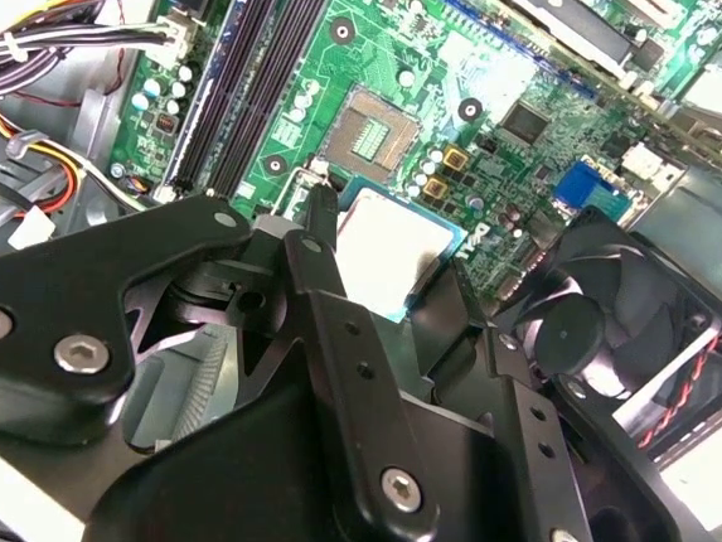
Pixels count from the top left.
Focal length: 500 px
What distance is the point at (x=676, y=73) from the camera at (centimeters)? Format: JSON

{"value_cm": 25.4}

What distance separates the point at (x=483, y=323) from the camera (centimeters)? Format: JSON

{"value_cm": 12.6}

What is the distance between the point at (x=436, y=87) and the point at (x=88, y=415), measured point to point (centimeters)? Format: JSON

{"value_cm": 23.1}

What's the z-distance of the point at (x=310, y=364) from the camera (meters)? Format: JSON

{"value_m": 0.081}

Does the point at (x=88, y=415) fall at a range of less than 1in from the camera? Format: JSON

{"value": false}

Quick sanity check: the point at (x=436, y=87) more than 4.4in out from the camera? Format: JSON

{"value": true}

